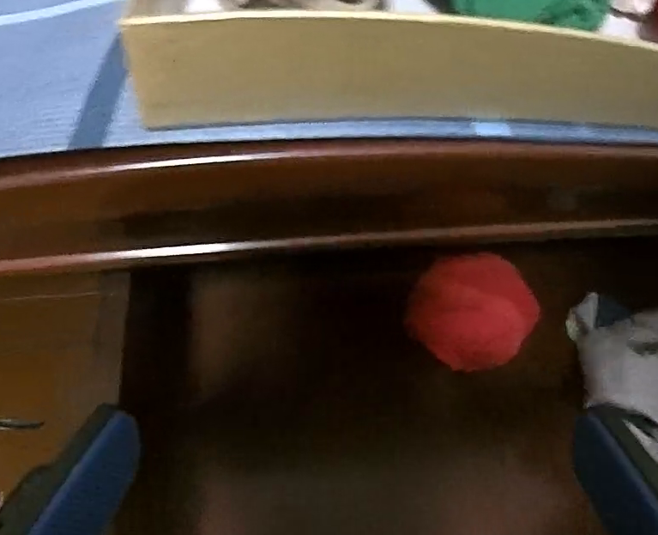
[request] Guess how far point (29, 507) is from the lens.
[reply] about 6.7 centimetres
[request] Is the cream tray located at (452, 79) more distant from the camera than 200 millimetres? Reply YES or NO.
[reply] NO
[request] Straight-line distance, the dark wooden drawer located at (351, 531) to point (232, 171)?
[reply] about 15.5 centimetres
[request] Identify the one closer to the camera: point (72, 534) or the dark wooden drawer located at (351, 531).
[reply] point (72, 534)
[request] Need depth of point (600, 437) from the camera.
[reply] about 8.5 centimetres
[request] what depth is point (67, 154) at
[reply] about 11.7 centimetres
